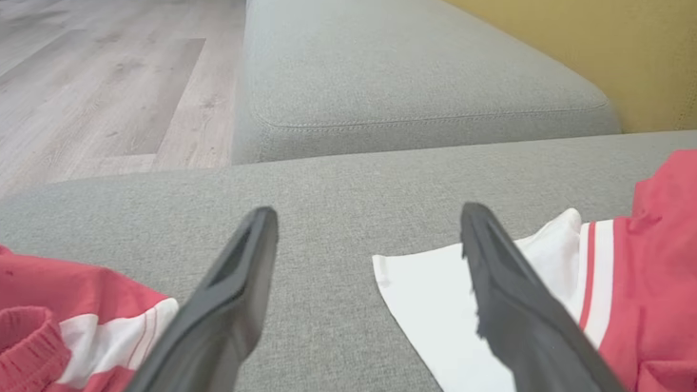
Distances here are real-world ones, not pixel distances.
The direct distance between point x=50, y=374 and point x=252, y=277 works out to 17.3cm.
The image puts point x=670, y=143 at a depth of 44.6cm.
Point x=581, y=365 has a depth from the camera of 6.5cm.
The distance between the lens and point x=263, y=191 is 38.0cm.
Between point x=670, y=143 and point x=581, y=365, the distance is 48.6cm.
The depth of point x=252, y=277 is 8.6cm.
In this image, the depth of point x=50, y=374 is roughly 20.4cm.
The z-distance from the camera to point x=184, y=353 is 7.0cm.
